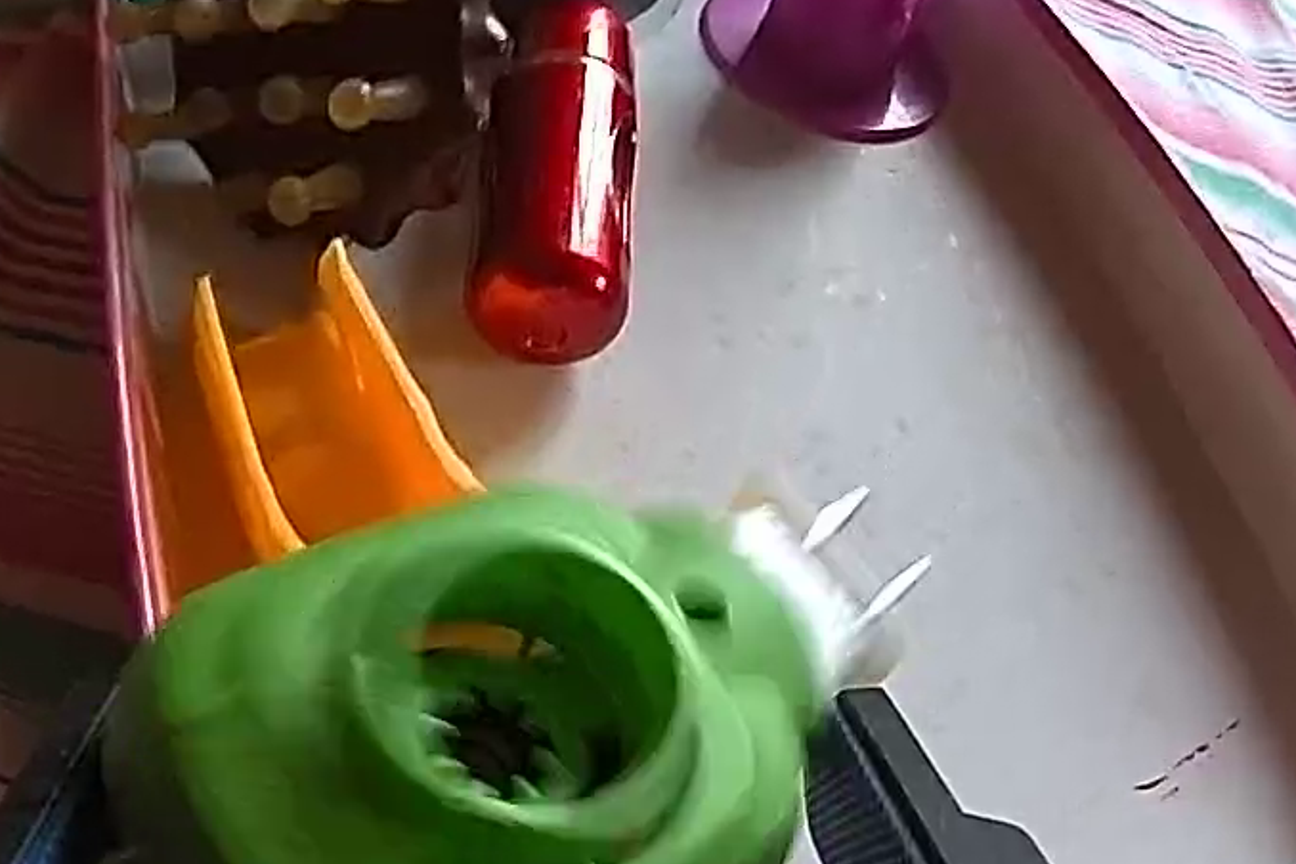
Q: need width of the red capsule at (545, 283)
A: Roughly 2.4 centimetres
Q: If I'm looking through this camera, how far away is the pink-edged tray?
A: Roughly 16.9 centimetres
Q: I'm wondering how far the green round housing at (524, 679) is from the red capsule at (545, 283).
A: Roughly 8.3 centimetres
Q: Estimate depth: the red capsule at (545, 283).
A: Roughly 17.3 centimetres
